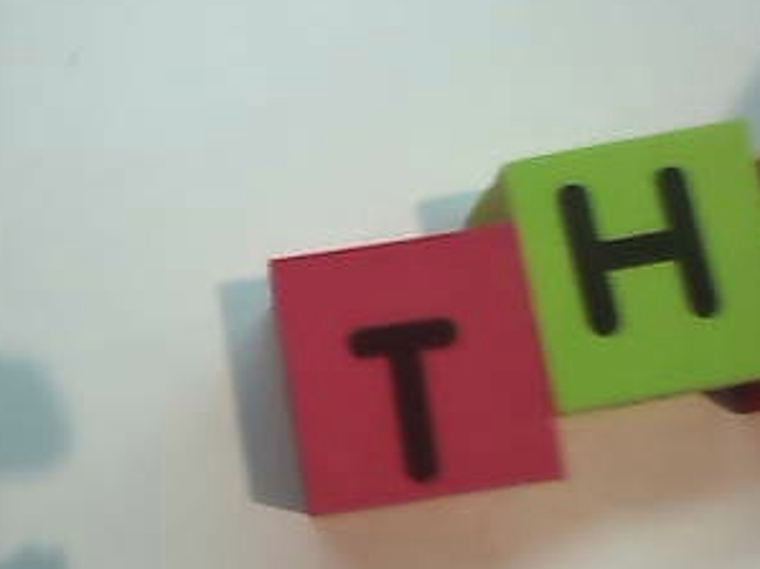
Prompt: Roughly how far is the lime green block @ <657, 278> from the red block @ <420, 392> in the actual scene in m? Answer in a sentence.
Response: The direct distance between the lime green block @ <657, 278> and the red block @ <420, 392> works out to 0.054 m.

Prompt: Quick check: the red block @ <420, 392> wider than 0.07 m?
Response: Nope.

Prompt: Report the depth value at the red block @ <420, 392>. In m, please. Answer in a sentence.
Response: Relative to the camera, the red block @ <420, 392> sits at a depth of 0.229 m.

